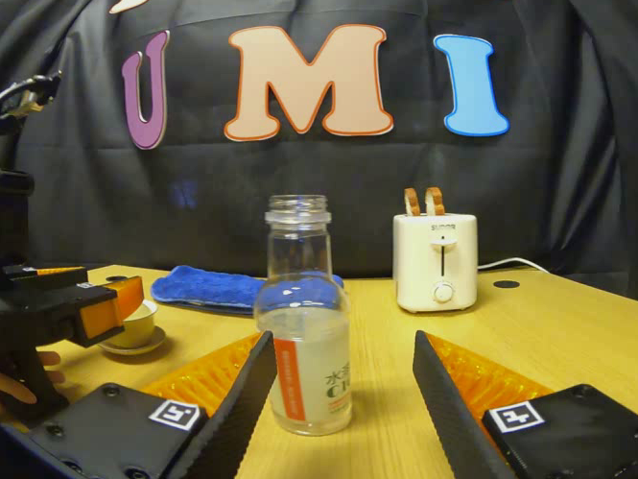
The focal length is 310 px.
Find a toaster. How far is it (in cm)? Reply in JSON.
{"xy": [436, 259], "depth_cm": 43.8}
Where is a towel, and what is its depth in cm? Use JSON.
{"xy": [204, 288], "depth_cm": 46.1}
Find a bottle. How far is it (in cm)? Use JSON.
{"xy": [305, 331], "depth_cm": 16.4}
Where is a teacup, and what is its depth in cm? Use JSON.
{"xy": [134, 324], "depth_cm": 25.4}
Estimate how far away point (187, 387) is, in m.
0.084
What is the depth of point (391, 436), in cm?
17.0
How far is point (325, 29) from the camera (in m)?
0.628
